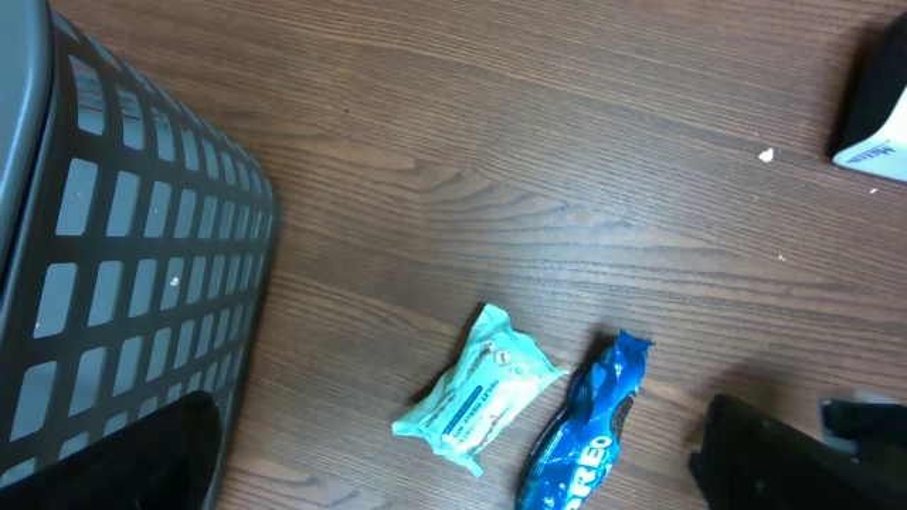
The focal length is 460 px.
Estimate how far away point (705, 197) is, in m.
0.382
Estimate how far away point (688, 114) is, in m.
0.382
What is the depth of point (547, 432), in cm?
37.3
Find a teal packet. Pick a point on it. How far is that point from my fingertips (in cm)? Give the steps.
Where the fingertips would meet: at (451, 419), depth: about 9.5 cm
Teal packet: at (502, 373), depth: about 35.7 cm
Ahead = object depth - fingertip depth = 35.7 - 9.5 = 26.2 cm
Right of the fingertips: about 3.7 cm
Down from the fingertips: about 5.7 cm
Straight-line distance = sqrt(ahead^2 + right^2 + down^2) = sqrt(26.2^2 + 3.7^2 + 5.7^2) = 27.1 cm
